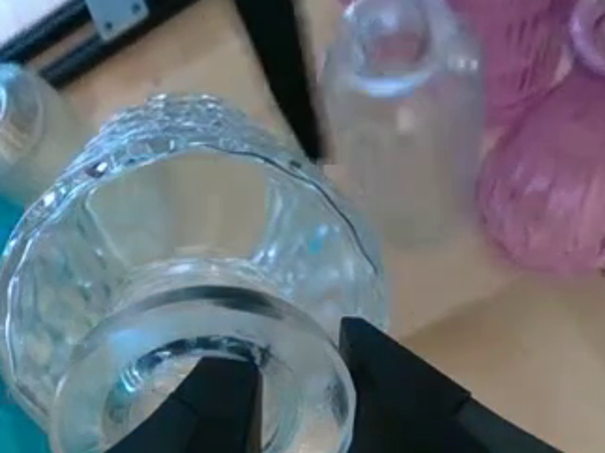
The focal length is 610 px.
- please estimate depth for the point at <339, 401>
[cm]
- 9.2 centimetres
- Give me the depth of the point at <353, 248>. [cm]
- 11.4 centimetres
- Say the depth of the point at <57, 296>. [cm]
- 10.6 centimetres
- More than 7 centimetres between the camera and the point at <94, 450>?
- yes
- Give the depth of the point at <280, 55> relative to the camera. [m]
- 0.105 metres
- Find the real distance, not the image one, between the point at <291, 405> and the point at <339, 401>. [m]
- 0.007 metres
